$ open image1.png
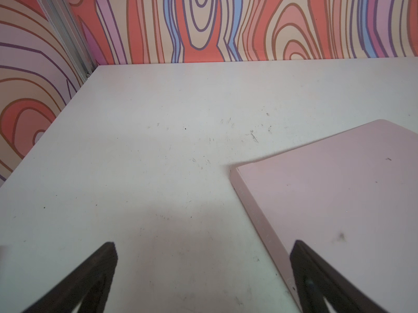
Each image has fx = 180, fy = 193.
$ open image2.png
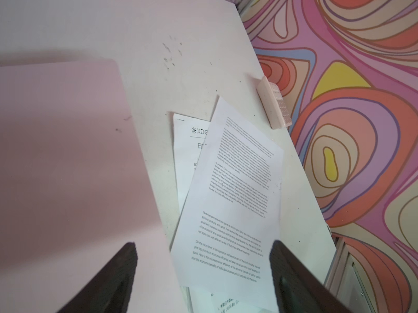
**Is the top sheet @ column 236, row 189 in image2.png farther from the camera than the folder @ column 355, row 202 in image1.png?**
Yes

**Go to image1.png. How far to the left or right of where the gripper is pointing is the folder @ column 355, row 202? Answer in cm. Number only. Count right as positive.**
+14.3

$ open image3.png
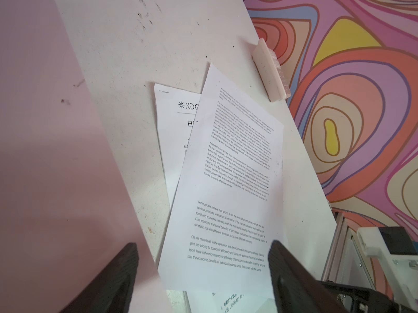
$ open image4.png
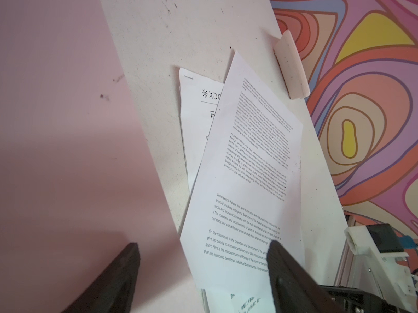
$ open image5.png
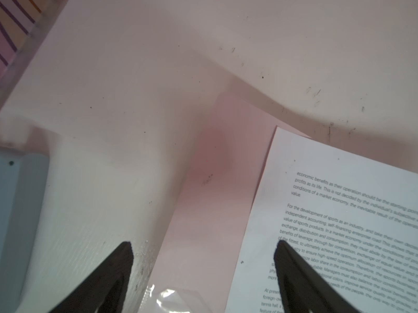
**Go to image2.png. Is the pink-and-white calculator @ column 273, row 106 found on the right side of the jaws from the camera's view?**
Yes

